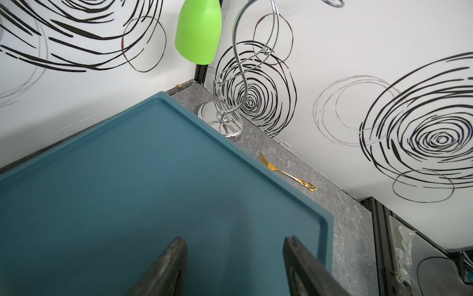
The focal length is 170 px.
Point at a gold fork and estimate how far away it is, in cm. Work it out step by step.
Pixel: (309, 185)
Opposite edges: (259, 156), (314, 191)
Size in the image = √((314 - 259)² + (191 - 156)²) = 65 px
True size ≈ 18.9 cm
Depth = focal length × true size / size in the image = 170 × 18.9 / 65 = 49.4 cm
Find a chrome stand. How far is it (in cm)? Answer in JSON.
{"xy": [224, 119], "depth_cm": 49.1}
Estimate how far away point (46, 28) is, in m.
0.248
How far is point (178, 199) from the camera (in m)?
0.118
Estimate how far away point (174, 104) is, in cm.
15.9
